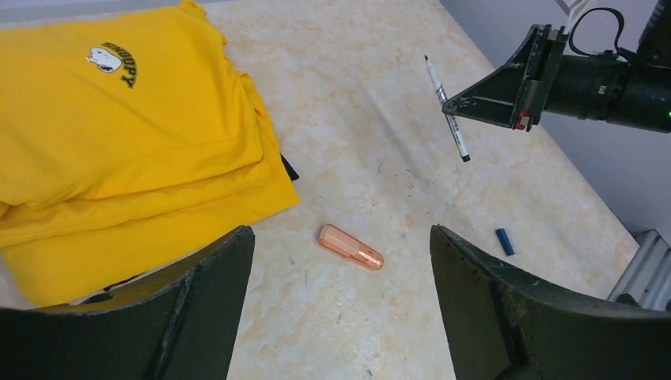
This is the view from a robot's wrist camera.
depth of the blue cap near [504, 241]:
0.509 m
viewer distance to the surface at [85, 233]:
0.286 m
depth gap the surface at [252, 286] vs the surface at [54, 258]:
0.084 m
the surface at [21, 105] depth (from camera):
0.283 m
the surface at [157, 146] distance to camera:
0.338 m
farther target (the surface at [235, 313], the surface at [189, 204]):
The surface at [189, 204]
